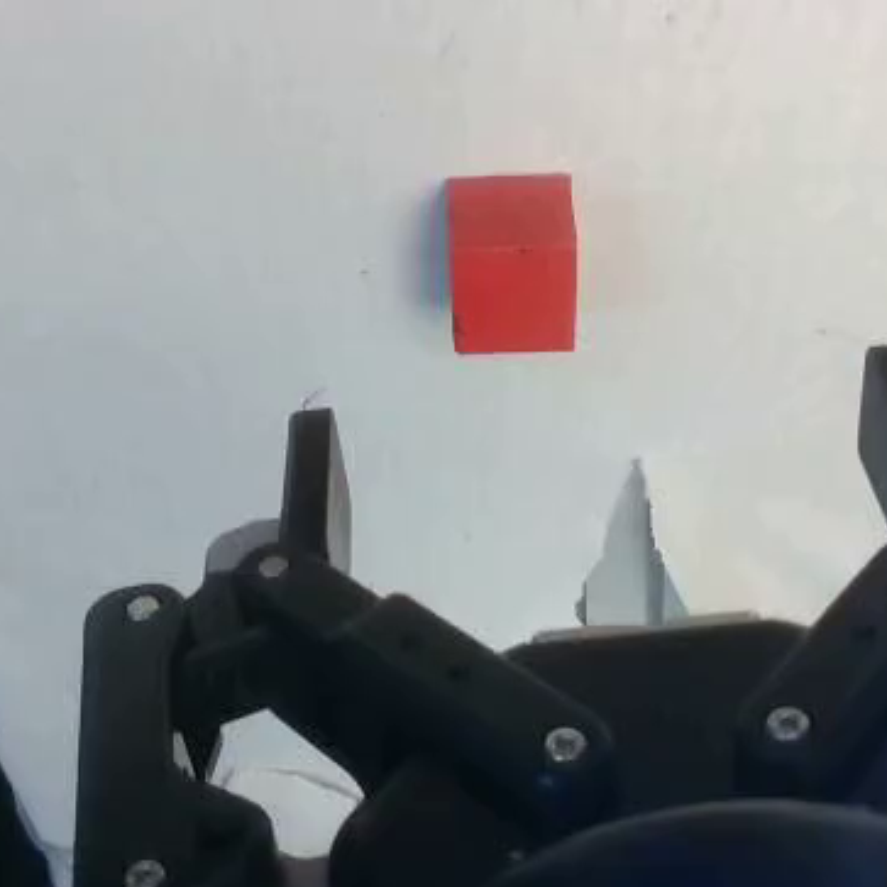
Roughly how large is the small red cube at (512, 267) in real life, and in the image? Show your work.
Physical span ≈ 6.6 cm
Endpoints: (510, 178), (515, 351)
Span in the image = sqrt((515 - 510)^2 + (351 - 178)^2) = 173 px
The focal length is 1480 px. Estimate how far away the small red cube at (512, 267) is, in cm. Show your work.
Distance from the camera = focal length * physical span / span in the image = 1480 * 6.6 / 173 = 56.5 cm
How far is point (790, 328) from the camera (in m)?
0.642
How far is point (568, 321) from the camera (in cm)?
57.9
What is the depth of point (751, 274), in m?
0.621
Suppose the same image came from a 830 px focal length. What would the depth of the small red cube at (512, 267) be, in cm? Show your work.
Distance from the camera = focal length * physical span / span in the image = 830 * 6.6 / 173 = 31.7 cm
